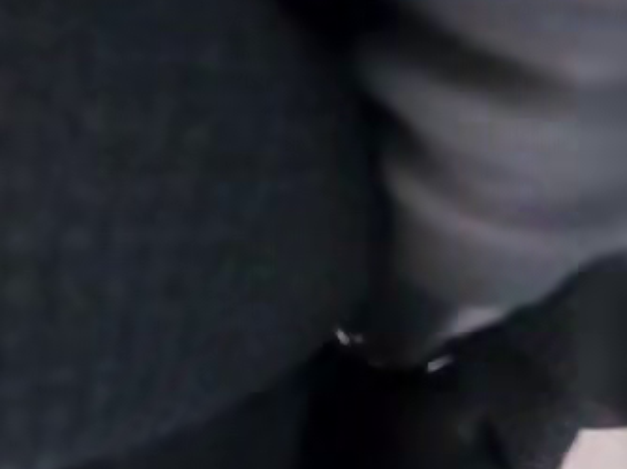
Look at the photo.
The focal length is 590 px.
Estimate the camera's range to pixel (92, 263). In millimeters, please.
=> 76 mm
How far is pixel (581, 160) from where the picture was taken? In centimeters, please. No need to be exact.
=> 6 cm
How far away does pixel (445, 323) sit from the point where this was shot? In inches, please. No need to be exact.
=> 3 in
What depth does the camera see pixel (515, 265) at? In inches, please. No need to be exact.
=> 3 in
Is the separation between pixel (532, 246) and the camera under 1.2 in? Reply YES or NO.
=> NO
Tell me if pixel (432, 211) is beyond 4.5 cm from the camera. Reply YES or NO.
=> YES
